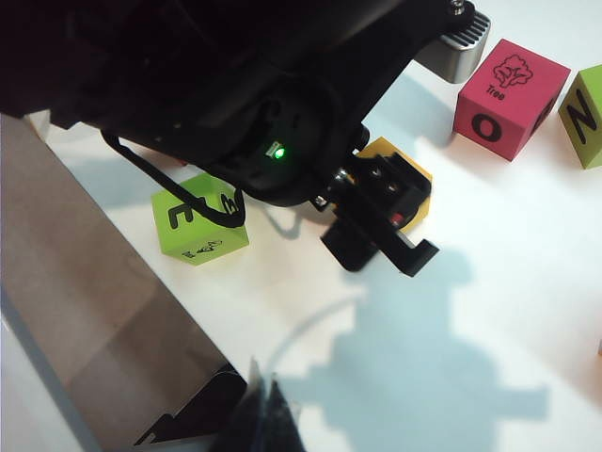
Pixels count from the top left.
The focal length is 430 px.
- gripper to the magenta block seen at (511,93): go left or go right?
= right
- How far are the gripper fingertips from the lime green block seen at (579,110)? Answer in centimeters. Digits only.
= 29.5
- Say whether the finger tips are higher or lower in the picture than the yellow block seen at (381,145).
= lower
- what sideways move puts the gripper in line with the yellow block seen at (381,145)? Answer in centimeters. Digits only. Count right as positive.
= 5.4
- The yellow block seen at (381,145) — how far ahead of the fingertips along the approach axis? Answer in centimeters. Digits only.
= 20.8
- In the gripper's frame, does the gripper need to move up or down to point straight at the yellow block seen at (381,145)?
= down
